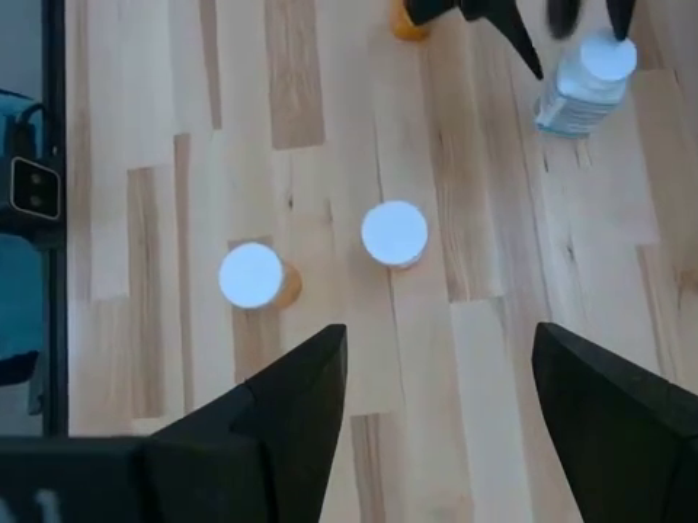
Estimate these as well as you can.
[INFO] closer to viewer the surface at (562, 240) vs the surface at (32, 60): the surface at (562, 240)
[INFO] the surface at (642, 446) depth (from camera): 62 millimeters
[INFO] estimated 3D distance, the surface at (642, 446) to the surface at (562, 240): 335 millimeters
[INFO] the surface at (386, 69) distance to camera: 412 millimeters
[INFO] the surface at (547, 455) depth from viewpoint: 345 millimeters
